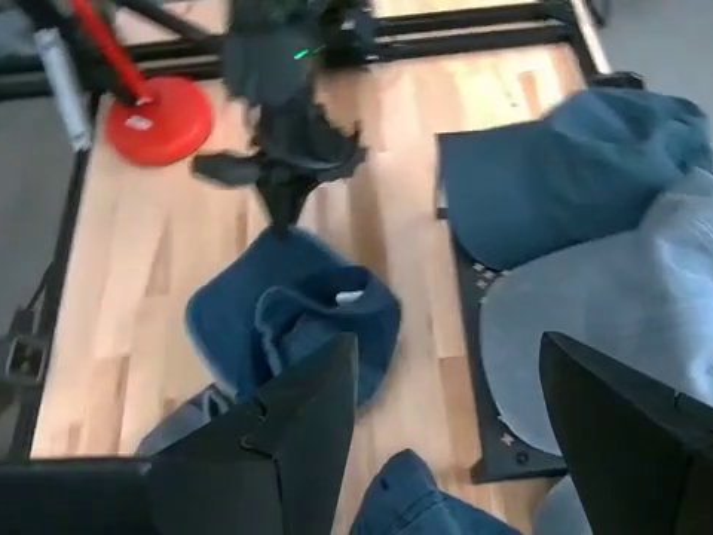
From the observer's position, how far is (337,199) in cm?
65.1

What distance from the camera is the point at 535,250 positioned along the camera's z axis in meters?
0.40

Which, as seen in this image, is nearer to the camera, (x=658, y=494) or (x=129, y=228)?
(x=658, y=494)

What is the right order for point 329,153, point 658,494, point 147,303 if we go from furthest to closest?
point 147,303 > point 329,153 > point 658,494

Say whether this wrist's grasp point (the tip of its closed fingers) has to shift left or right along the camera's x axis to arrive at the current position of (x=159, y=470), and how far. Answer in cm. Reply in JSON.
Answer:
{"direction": "left", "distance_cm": 3.7}

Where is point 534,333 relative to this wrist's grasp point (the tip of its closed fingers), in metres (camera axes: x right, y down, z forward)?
(0.109, 0.031, 0.235)

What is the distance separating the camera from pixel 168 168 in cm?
70.7

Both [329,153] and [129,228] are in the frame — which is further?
[129,228]

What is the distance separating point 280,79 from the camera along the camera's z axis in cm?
37.4

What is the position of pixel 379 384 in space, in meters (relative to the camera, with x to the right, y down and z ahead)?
(0.027, 0.129, 0.531)

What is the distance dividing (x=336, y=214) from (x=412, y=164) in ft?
0.42

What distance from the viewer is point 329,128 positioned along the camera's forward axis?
17.47 inches

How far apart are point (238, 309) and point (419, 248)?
232 mm

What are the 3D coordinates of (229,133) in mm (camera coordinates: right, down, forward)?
(-184, -197, 726)

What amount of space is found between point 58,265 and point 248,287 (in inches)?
11.99

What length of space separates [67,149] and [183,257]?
31.7cm

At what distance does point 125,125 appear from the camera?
2.348ft

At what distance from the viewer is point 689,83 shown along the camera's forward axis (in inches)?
69.40

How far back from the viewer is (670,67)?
1.81 meters

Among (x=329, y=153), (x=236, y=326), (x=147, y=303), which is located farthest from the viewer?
(x=147, y=303)

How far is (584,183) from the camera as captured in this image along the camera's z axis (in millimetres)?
364

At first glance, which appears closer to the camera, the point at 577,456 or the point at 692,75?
the point at 577,456

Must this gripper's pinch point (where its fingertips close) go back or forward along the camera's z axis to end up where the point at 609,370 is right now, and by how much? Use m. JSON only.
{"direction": "back", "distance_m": 0.029}

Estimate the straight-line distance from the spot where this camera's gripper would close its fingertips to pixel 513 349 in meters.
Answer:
0.26

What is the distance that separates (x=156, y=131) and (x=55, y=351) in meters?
0.32

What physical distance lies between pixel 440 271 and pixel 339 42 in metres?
0.40

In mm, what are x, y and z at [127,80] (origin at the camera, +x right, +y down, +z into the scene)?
(-299, -245, 661)
